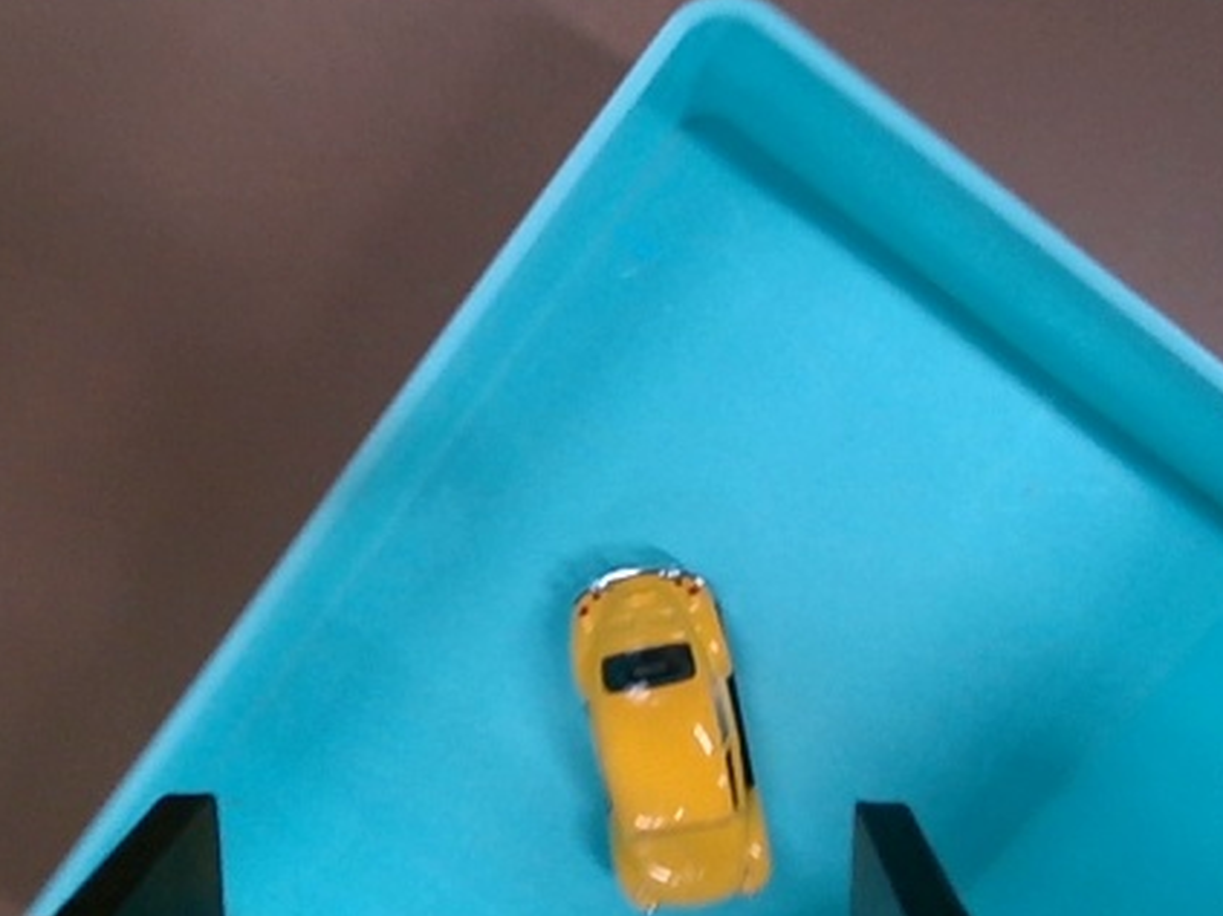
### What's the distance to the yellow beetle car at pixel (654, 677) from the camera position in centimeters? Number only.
30.5

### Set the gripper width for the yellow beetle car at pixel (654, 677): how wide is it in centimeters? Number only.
4.1

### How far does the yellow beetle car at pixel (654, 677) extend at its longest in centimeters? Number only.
9.8

